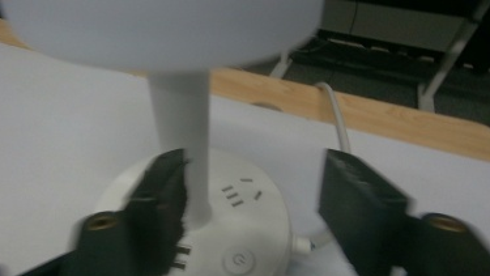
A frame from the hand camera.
The true width of the round button at (238, 259) is 0.016 meters.
The estimated depth of the round button at (238, 259) from the camera is 0.149 meters.
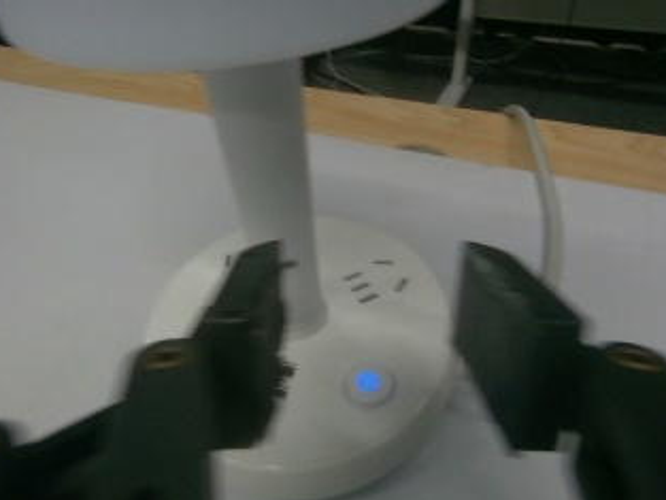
The estimated depth of the round button at (371, 381) from the camera is 0.154 meters.
